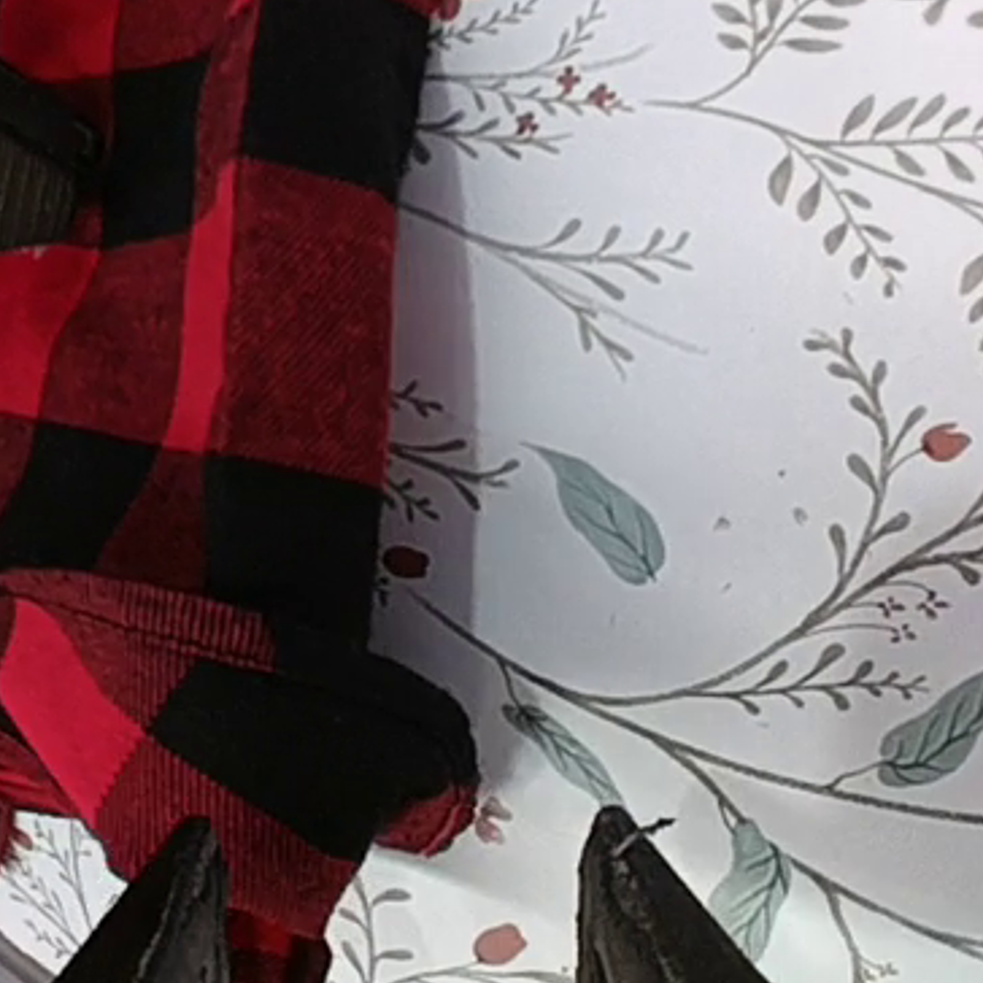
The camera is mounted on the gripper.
fingertips to the flannel:
4 inches
